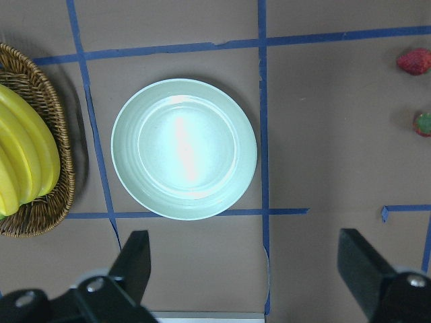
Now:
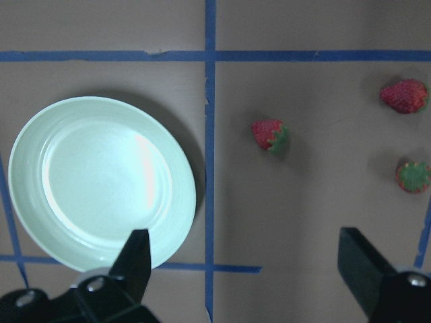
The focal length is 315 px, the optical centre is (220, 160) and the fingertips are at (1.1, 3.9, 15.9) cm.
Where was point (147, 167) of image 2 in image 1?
[217, 132]
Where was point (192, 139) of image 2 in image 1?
[250, 108]
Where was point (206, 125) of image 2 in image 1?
[260, 97]
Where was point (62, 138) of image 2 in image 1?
[149, 115]
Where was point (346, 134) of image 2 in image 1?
[371, 95]
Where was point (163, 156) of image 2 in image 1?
[231, 122]
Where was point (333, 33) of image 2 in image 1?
[357, 17]
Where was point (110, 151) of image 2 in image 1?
[187, 122]
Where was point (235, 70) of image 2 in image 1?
[282, 52]
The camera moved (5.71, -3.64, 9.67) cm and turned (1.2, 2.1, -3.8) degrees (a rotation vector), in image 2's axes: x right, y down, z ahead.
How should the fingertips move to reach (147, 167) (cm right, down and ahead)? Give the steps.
Same point in image 1: (217, 132)
Lens distortion: small
Without the rotation = (217, 132) rotated by (-1.2, -2.1, 3.8) degrees = (207, 138)
Disparity in x = 207 − 147 = 60 px
Pixels from centre = 207 − 220 = -13 px
Depth = (focal length × move right − pixels from centre × move ahead) ÷ disparity = (315 × 5.71 − (-13) × 9.67) ÷ 60 = (1798.65 − (-125.71)) ÷ 60 = 1924.36 ÷ 60 = 32.1 cm
Right of the camera = (x − centre x) × depth ÷ focal length = (147 − 220) × 32.1 ÷ 315 = -7.4 cm
Down from the camera = (y − centre y) × depth ÷ focal length = (167 − 160) × 32.1 ÷ 315 = 0.7 cm
Offset = (right, down, depth) − fingertips = (-7.4, 0.7, 32.1) − (1.1, 3.9, 15.9) = (-8.5, -3.2, 16.2) cm
Would closing now pinch that exact spot? no
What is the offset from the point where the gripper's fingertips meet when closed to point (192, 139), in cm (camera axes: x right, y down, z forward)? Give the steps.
Same point in image 1: (250, 108)
Lens distortion: small
Without the rotation = (250, 108) rotated by (-1.2, -2.1, 3.8) degrees = (241, 117)
Disparity in x = 241 − 192 = 49 px
Pixels from centre = 241 − 220 = 21 px
Depth = (focal length × move right − pixels from centre × move ahead) ÷ disparity = (315 × 5.71 − 21 × 9.67) ÷ 49 = (1798.65 − 203.07) ÷ 49 = 1595.58 ÷ 49 = 32.6 cm
Right of the camera = (x − centre x) × depth ÷ focal length = (192 − 220) × 32.6 ÷ 315 = -2.9 cm
Down from the camera = (y − centre y) × depth ÷ focal length = (139 − 160) × 32.6 ÷ 315 = -2.2 cm
Offset = (right, down, depth) − fingertips = (-2.9, -2.2, 32.6) − (1.1, 3.9, 15.9) = (-4.0, -6.1, 16.7) cm
Would closing now pinch that exact spot? no
